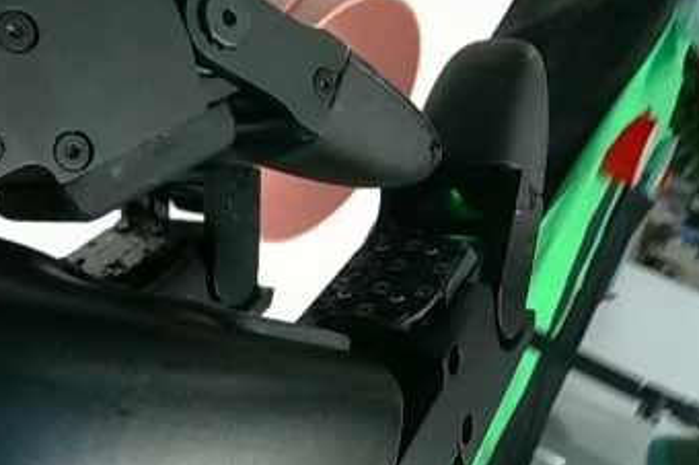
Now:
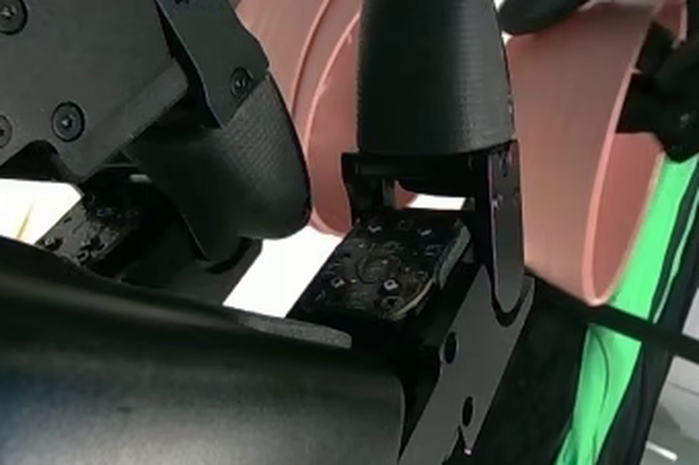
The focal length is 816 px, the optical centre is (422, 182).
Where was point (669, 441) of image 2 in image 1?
[560, 448]
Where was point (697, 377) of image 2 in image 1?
[591, 389]
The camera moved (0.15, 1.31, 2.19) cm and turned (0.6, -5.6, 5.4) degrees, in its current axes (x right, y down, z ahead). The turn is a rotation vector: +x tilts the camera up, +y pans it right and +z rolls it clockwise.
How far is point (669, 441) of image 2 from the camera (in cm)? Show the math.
Match in image 1: (560, 448)
Lens distortion: small
Without the rotation = (560, 448) rotated by (-0.6, 5.6, -5.4) degrees = (670, 445)
Disparity in y = 445 - 441 = 4 px, too small to triangulate
Depth by eye ≈ 174.6 cm
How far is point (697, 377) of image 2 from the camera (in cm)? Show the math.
Match in image 1: (591, 389)
Lens distortion: small
Without the rotation = (591, 389) rotated by (-0.6, 5.6, -5.4) degrees = (697, 383)
Disparity in y = 383 - 377 = 6 px, too small to triangulate
Depth by eye ≈ 216.2 cm
